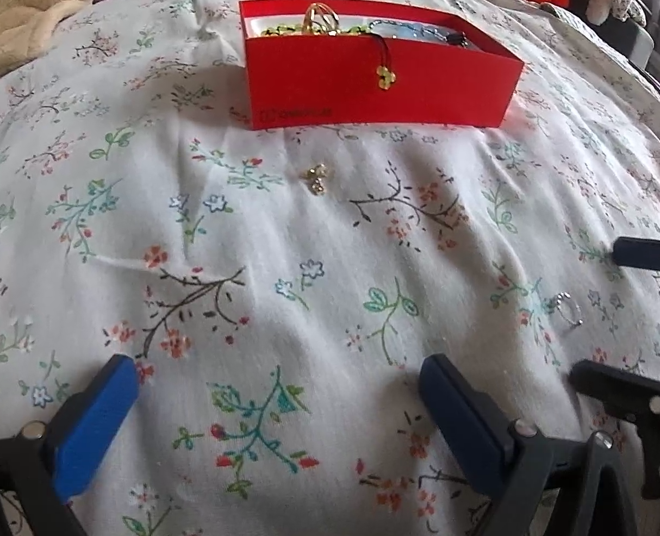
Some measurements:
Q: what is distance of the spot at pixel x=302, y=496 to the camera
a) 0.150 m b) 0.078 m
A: b) 0.078 m
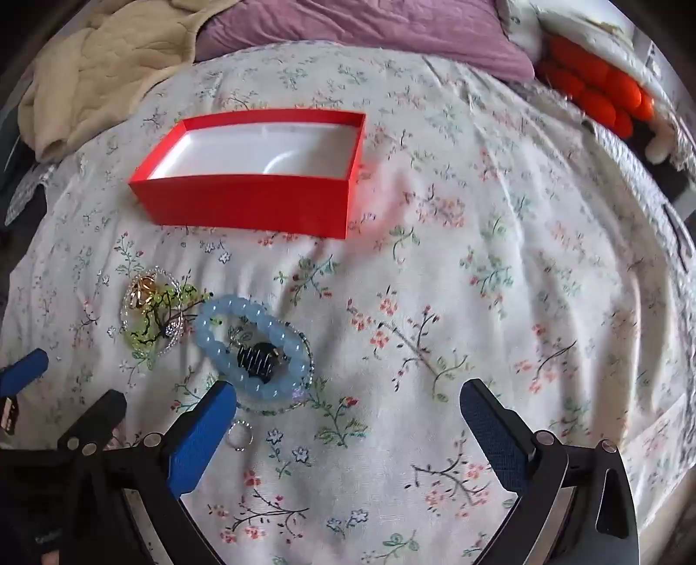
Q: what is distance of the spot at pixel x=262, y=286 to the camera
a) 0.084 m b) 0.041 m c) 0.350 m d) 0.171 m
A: d) 0.171 m
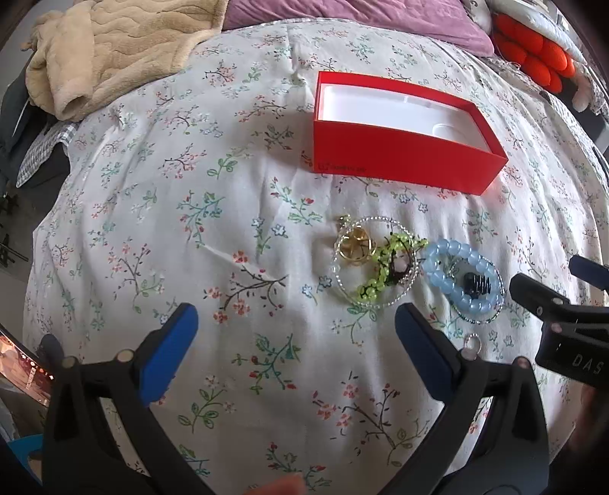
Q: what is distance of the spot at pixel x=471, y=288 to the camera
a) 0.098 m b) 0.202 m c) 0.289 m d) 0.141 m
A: d) 0.141 m
